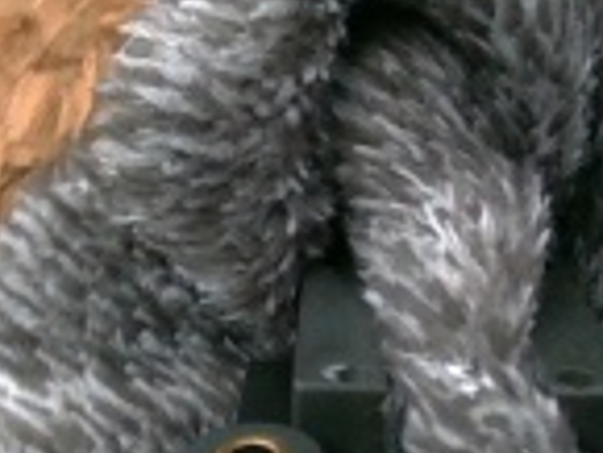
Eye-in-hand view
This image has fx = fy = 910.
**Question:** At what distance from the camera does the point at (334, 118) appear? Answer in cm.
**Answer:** Estimated at 9.0cm.

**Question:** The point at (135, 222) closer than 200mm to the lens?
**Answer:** yes

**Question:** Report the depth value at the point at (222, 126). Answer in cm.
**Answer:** Its depth is about 8.5cm.

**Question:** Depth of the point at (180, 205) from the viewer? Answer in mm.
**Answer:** It's 88mm away.

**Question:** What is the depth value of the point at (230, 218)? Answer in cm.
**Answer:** Looks like 8.8cm.

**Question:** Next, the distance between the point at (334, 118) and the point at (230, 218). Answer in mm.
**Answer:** Straight line: 14mm.

